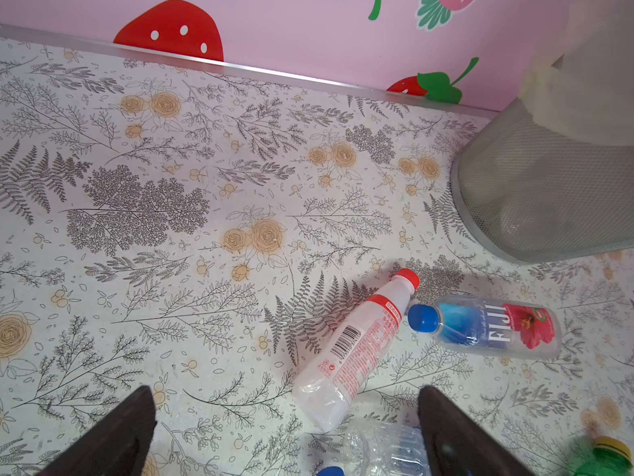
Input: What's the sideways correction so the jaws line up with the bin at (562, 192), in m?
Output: Roughly 0.297m right for the bin at (562, 192).
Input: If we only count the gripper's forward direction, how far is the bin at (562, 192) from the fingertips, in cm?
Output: 22.4cm forward.
